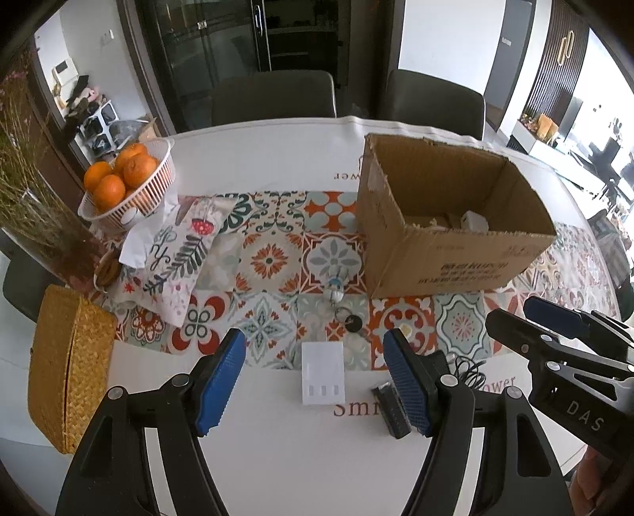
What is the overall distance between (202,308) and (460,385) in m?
0.326

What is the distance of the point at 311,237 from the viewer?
0.365 metres

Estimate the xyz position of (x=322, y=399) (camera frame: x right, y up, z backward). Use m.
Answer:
(0.009, -0.144, -0.245)

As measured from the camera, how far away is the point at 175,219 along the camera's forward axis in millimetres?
306

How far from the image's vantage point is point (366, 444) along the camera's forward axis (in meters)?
0.229

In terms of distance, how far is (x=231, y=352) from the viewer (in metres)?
0.098

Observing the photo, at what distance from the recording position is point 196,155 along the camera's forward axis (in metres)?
0.495

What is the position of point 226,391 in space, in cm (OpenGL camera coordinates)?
(-3.6, -5.0, -8.6)

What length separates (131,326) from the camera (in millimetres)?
300

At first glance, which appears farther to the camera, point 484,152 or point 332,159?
point 332,159

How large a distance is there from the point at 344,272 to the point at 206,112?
1.684m

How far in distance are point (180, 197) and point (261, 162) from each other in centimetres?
19.3

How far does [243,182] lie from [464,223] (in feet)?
1.319

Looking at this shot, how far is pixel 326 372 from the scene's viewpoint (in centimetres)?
25.9

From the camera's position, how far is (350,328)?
11.62 inches

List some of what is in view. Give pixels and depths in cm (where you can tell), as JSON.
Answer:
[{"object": "printed cloth pouch", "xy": [178, 254], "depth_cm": 29.4}, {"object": "black fob", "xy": [352, 322], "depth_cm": 29.7}, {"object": "open cardboard box", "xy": [455, 254], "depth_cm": 21.0}, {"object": "woven yellow box", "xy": [67, 369]}, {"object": "white plastic block", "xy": [323, 373], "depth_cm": 25.9}]

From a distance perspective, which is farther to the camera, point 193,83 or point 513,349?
point 193,83

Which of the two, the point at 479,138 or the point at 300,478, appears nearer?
the point at 300,478
